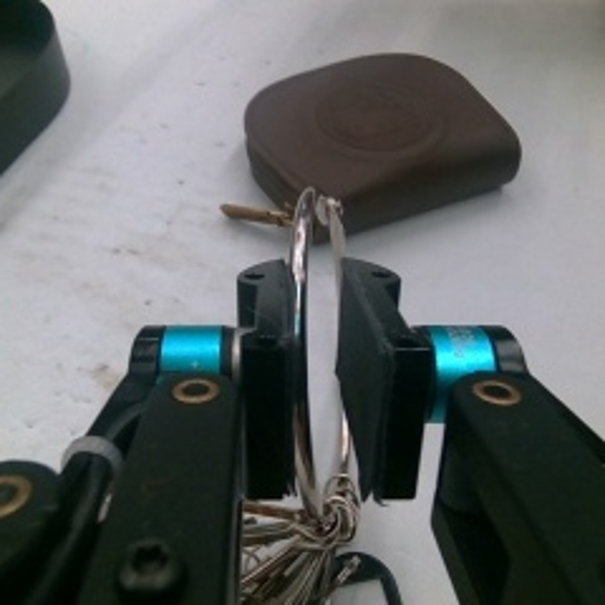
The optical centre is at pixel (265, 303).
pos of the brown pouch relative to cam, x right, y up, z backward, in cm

[4.5, 7.1, -22.6]

